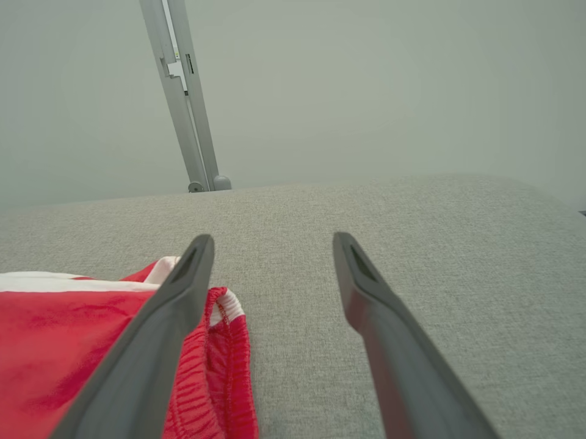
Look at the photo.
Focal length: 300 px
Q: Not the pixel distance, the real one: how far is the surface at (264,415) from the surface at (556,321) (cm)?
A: 19.9 cm
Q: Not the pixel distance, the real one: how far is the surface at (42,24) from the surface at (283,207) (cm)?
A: 59.1 cm
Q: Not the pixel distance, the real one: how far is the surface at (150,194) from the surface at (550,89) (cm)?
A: 88.3 cm
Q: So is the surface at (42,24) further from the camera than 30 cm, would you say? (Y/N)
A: Y
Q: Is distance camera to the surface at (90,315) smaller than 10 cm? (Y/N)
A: N
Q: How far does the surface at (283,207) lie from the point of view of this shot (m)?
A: 0.343 m
